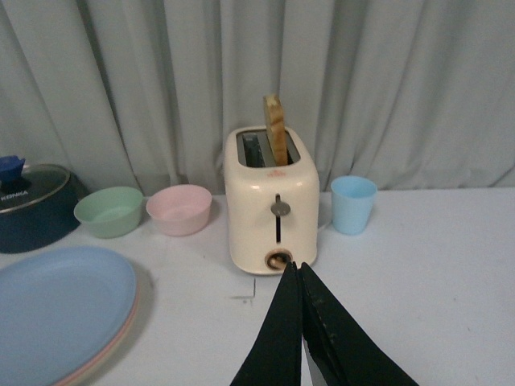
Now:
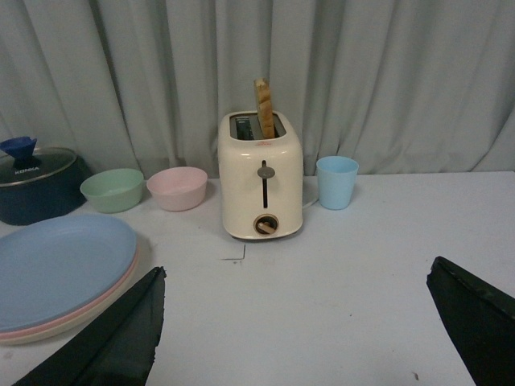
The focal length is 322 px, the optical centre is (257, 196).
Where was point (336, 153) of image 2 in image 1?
[351, 169]
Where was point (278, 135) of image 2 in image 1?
[292, 161]
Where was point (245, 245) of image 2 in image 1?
[255, 280]
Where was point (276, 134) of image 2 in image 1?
[289, 159]
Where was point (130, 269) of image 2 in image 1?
[130, 316]
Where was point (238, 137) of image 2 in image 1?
[247, 159]
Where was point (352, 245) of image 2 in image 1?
[372, 280]
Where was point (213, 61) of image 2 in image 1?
[218, 72]
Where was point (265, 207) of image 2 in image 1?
[277, 242]
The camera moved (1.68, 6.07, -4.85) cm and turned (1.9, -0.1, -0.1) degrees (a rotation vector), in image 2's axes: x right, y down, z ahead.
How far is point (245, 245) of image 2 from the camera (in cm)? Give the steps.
Match in image 1: (255, 280)
Lens distortion: small
Corrected for the turn = (255, 280) rotated by (-1.9, 0.1, 0.1) degrees = (255, 292)
Shift in y = 292 - 245 = 47 px
Pixels from centre = 292 - 196 = 96 px
Depth = (focal length × move down - pixels from centre × move ahead) / shift = (322 × 6.07 - 96 × (-4.85)) / 47 = (1954.54 - (-465.6)) / 47 = 2420.14 / 47 = 51.5 cm
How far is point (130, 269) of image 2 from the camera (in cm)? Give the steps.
Match in image 1: (130, 316)
Lens distortion: small
Corrected for the turn = (130, 316) rotated by (-1.9, 0.1, 0.1) degrees = (129, 328)
Shift in y = 328 - 269 = 59 px
Pixels from centre = 328 - 196 = 132 px
Depth = (focal length × move down - pixels from centre × move ahead) / shift = (322 × 6.07 - 132 × (-4.85)) / 59 = (1954.54 - (-640.2)) / 59 = 2594.74 / 59 = 44.0 cm
